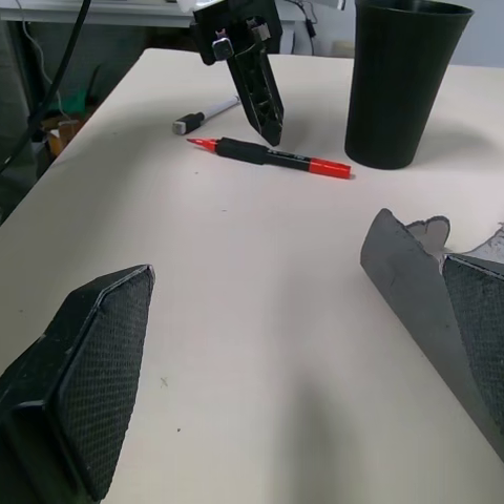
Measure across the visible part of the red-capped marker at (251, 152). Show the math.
Physical size ~ 14.2 cm
Opposite edges: (188, 139), (349, 173)
Size in pixels = sqrt((349 - 188)**2 + (173 - 139)**2) = 165 px
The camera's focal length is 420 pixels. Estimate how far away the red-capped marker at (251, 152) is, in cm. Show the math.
Depth = focal length * physical size / size in pixels = 420 * 14.2 / 165 = 36.1 cm
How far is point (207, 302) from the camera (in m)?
0.22
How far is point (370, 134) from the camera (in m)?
0.33
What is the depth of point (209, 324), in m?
0.21
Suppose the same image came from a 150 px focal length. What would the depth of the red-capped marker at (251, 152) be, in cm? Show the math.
Depth = focal length * physical size / size in pixels = 150 * 14.2 / 165 = 12.9 cm
